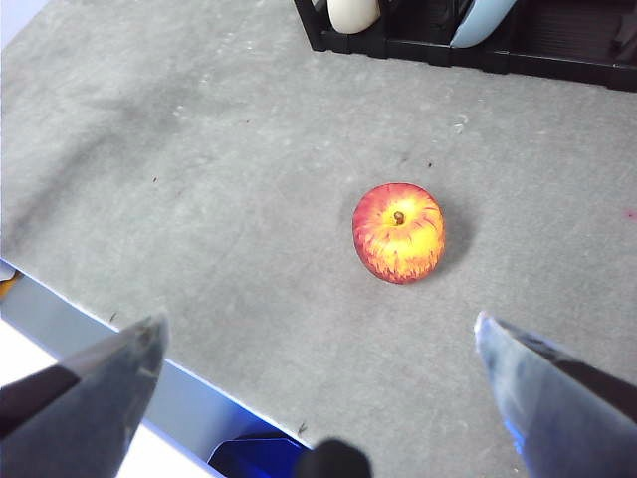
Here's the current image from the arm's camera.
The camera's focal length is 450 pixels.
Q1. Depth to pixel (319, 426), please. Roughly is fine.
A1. 0.33 metres

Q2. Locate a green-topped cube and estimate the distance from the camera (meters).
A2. no green-topped cube in this image

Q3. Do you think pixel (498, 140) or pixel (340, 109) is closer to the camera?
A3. pixel (498, 140)

